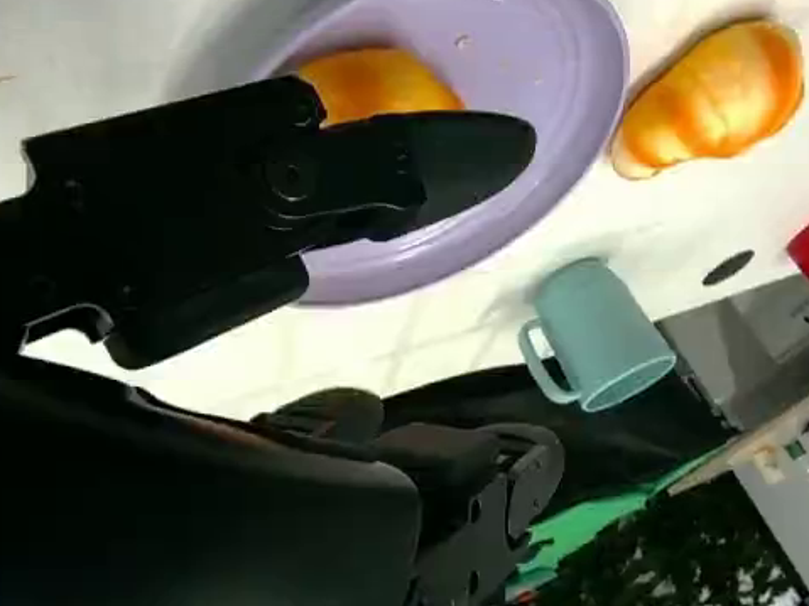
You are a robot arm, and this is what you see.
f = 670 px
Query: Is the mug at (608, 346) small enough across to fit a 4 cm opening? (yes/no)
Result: No.
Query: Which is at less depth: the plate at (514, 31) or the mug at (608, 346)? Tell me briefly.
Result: I'd say the plate.
